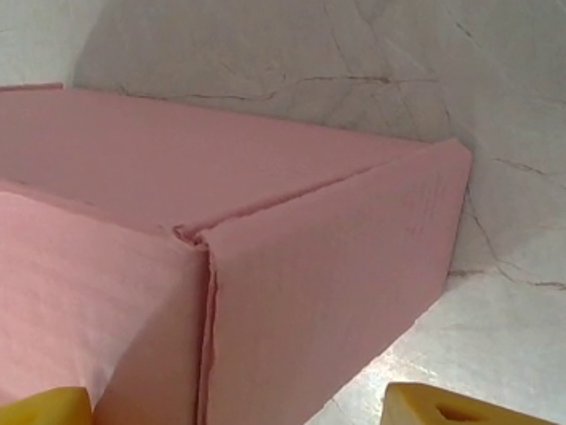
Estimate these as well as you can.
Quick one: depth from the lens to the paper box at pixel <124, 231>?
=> I'd estimate 8.2 cm.
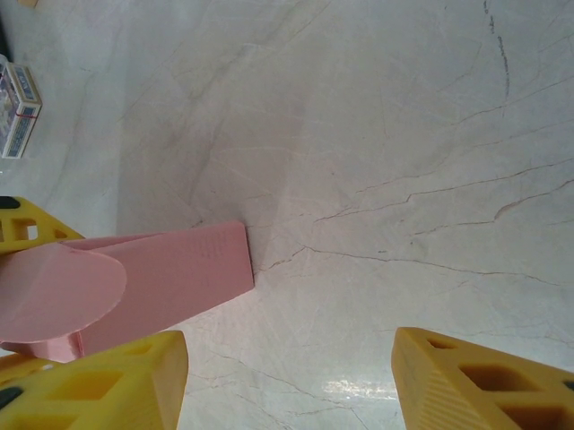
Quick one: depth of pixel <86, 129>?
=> I'd estimate 32.0 cm.
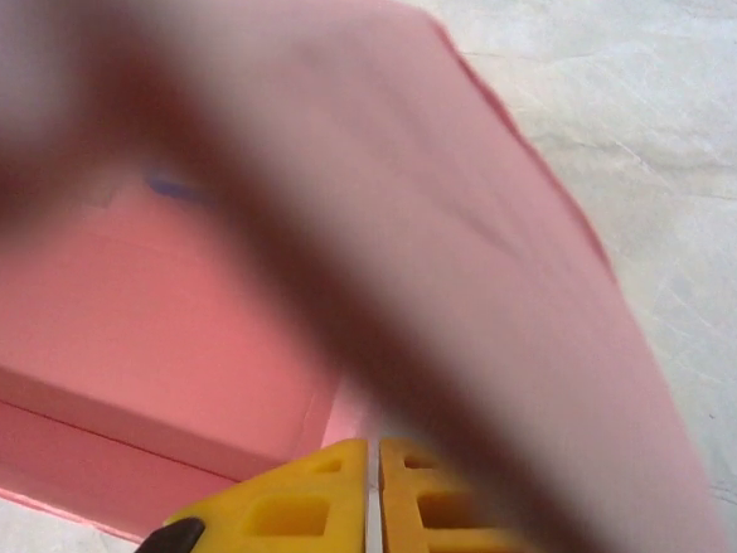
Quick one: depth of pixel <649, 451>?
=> I'd estimate 13.6 cm.
